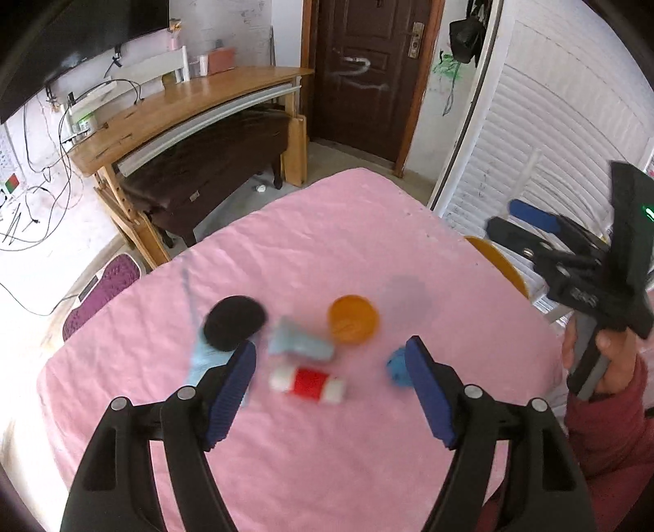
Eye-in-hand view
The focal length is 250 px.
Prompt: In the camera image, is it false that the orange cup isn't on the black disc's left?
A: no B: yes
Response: A

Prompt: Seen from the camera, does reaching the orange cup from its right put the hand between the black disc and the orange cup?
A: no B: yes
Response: A

